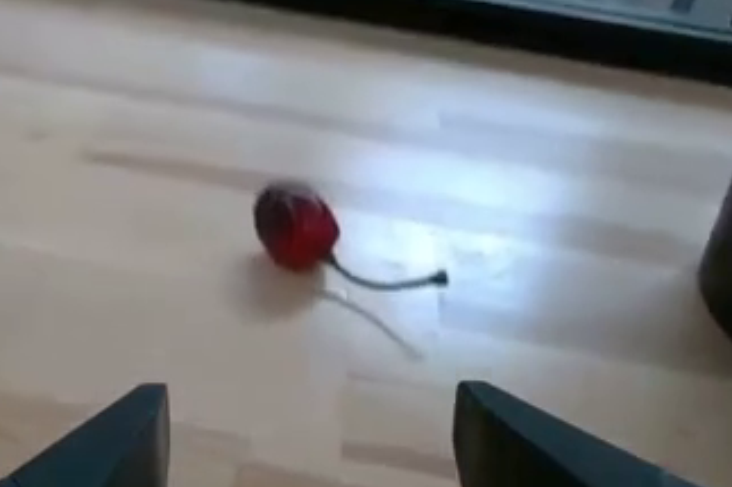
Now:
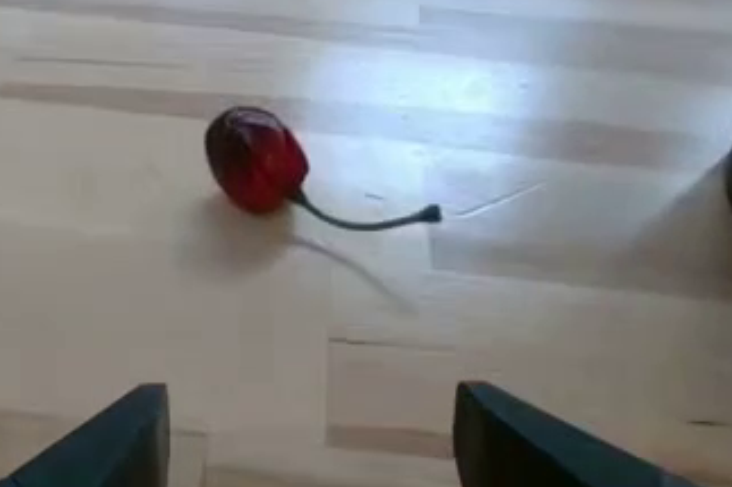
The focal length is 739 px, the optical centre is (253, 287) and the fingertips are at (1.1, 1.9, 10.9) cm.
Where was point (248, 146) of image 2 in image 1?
[289, 213]
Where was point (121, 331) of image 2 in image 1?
[172, 354]
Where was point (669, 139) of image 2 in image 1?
[651, 237]
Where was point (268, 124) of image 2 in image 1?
[307, 197]
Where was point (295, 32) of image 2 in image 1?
[336, 128]
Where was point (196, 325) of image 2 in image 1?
[236, 354]
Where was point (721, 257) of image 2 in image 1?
[690, 336]
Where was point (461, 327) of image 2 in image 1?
[462, 374]
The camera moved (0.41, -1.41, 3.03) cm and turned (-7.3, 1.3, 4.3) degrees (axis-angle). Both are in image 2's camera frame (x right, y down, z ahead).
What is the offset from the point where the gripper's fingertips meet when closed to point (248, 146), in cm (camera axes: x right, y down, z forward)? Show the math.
Match in image 1: (289, 213)
Lens distortion: small
With the camera's turn undone = (289, 213) rotated by (7.3, -1.3, -4.3) degrees = (263, 114)
Disparity in y = 114 - 146 = -32 px
Pixels from centre = 114 - 287 = -173 px
Depth = (focal length * move down - pixels from centre * move ahead) / disparity = (739 * (-1.41) - (-173) * 3.03) / (-32) = (-1041.99 - (-524.19)) / (-32) = -517.8 / (-32) = 16.2 cm
Right of the camera = (x - centre x) * depth / focal length = (248 - 253) * 16.2 / 739 = -0.1 cm
Down from the camera = (y - centre y) * depth / focal length = (146 - 287) * 16.2 / 739 = -3.1 cm
From the fingertips = (right, down, depth) - fingertips = (-0.1, -3.1, 16.2) - (1.1, 1.9, 10.9) = (-1.2, -5.0, 5.3) cm
Would the fingertips close on that exact spot? no
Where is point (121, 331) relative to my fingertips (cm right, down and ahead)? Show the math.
Match in image 1: (172, 354)
Lens distortion: small
With the camera's turn undone = (172, 354) rotated by (7.3, -1.3, -4.3) degrees = (157, 266)
Disparity in y = 266 - 331 = -65 px
Pixels from centre = 266 - 287 = -21 px
Depth = (focal length * move down - pixels from centre * move ahead) / disparity = (739 * (-1.41) - (-21) * 3.03) / (-65) = (-1041.99 - (-63.63)) / (-65) = -978.36 / (-65) = 15.1 cm
Right of the camera = (x - centre x) * depth / focal length = (121 - 253) * 15.1 / 739 = -2.7 cm
Down from the camera = (y - centre y) * depth / focal length = (331 - 287) * 15.1 / 739 = 0.9 cm
From the fingertips = (right, down, depth) - fingertips = (-2.7, 0.9, 15.1) - (1.1, 1.9, 10.9) = (-3.8, -1.0, 4.2) cm
Would the fingertips close on that exact spot? no
